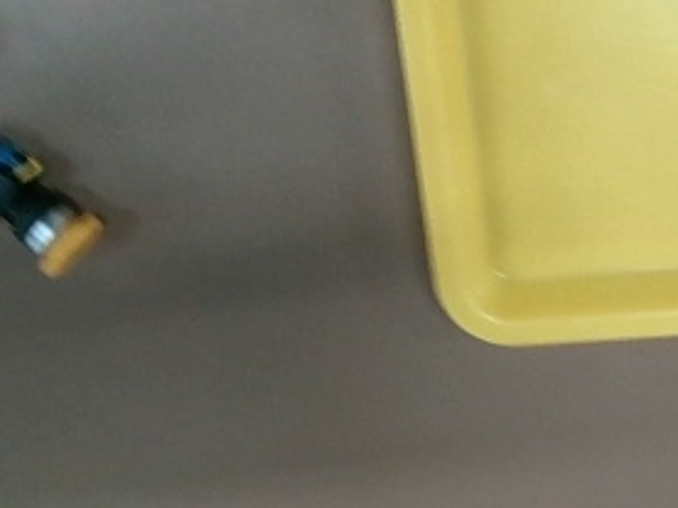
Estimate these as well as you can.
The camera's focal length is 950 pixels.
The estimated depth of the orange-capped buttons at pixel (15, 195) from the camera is 49.8 cm.
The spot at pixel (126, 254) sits 52.7 cm from the camera.
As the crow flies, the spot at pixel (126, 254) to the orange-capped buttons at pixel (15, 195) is 6.2 cm.
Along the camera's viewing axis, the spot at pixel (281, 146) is 48.5 cm out.
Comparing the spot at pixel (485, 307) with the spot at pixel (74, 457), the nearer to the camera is the spot at pixel (485, 307).
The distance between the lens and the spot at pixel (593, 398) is 50.0 cm.
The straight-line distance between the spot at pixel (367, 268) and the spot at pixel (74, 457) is 22.2 cm.
